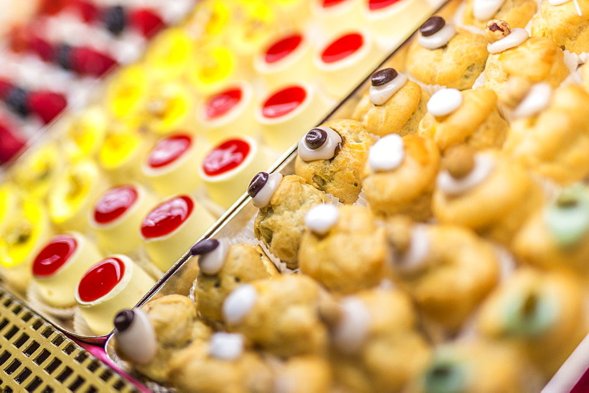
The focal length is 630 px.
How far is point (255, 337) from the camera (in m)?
0.25
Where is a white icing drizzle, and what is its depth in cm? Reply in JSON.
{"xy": [468, 179], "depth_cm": 24.8}
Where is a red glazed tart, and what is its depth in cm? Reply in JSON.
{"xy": [110, 290], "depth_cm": 35.4}
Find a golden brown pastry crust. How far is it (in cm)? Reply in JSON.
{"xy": [287, 217], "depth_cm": 30.7}
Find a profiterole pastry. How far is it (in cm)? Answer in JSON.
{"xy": [484, 193], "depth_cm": 24.8}
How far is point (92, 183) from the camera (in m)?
0.47
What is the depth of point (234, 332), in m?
0.25
